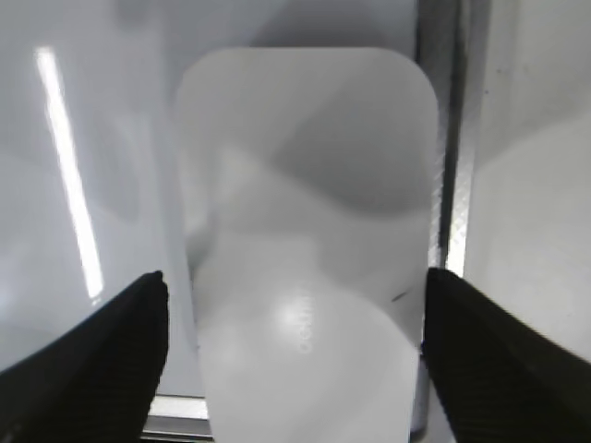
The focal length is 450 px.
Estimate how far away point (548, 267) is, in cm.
15.7
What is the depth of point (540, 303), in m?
0.162
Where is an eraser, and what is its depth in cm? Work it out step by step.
Pixel: (310, 250)
Edge pixels: (186, 245), (428, 245)
Size in the image = 428 - 186 = 242 px
Physical size ~ 6.3 cm
Depth = focal length * physical size / size in the image = 450 * 6.3 / 242 = 11.7 cm
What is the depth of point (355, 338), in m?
0.126
